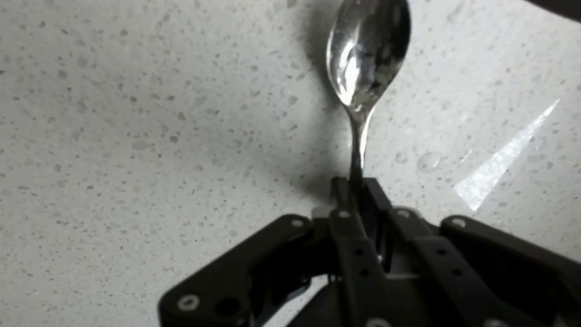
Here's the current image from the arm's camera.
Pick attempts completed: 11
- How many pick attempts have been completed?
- A total of 11 pick attempts have been completed.
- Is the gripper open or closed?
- Closed on the handle.
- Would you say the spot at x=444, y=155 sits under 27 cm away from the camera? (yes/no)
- Yes
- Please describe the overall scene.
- A black robotic or hand-held gripper extends from the bottom of the view towards a shiny metal spoon, with its jaws at the spoon's handle. The background is a light surface with grey speckles. A pale, triangular scrap lies to the right, and part of a dark object appears at the upper right edge.
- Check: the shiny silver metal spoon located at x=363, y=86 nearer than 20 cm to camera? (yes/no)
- Yes
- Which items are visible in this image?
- A metal spoon, a black gripper, a pale triangular scrap, a speckled surface and part of a dark object at the upper right edge are visible.
